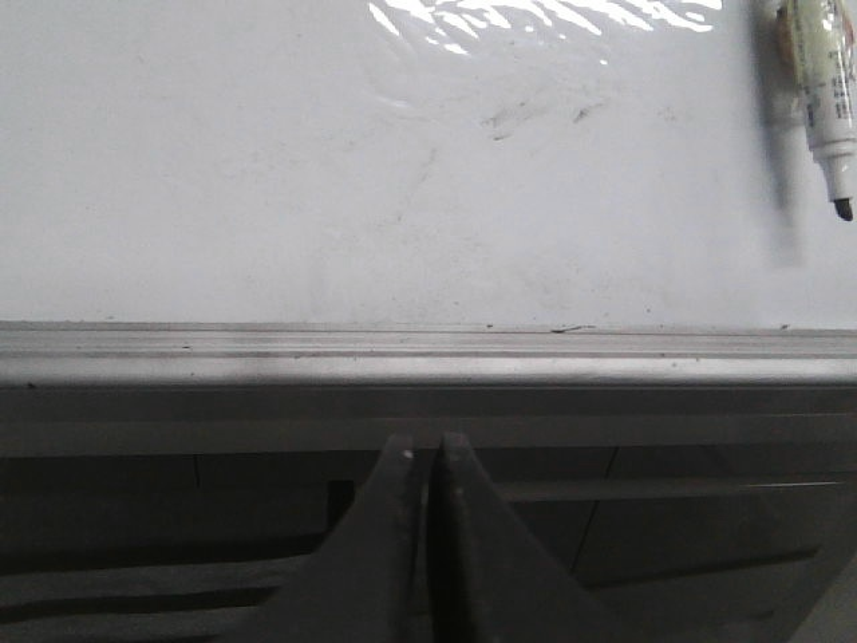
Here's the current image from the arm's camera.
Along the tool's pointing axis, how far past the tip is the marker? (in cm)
15.6 cm
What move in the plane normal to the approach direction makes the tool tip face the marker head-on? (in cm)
right by 14.3 cm, up by 7.6 cm
